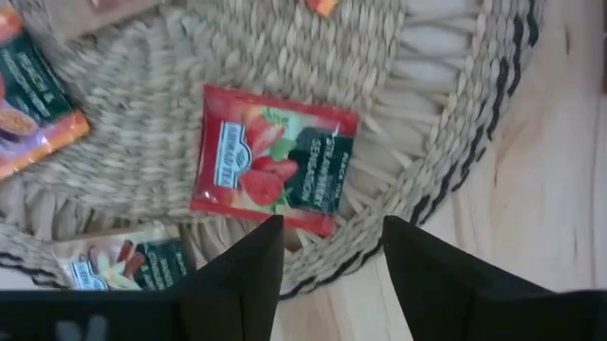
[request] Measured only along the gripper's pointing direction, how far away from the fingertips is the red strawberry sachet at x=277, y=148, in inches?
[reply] 2.0 inches in the pointing direction.
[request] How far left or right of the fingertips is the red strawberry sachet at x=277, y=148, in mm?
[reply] My estimate is 24 millimeters left.
